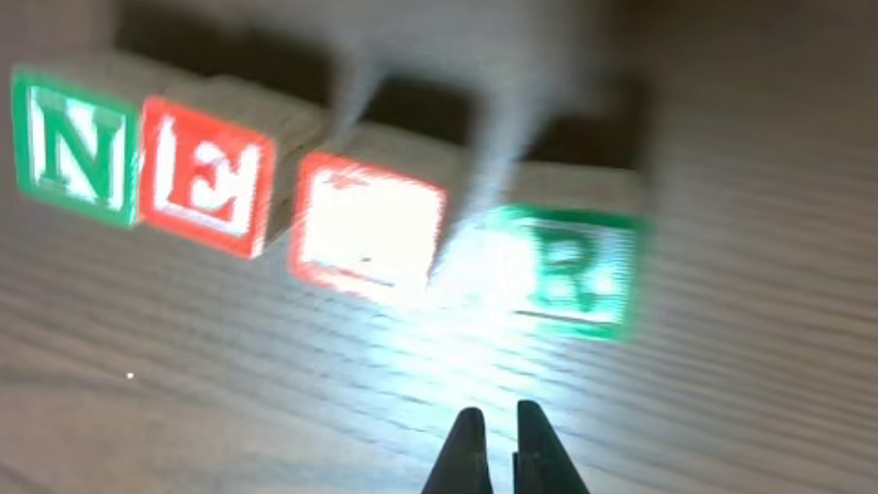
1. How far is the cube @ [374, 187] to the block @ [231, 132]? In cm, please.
approx. 3.2 cm
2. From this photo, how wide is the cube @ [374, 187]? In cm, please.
approx. 3.1 cm
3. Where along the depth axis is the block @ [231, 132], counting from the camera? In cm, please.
approx. 12.4 cm
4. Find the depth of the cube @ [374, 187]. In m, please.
approx. 0.124 m
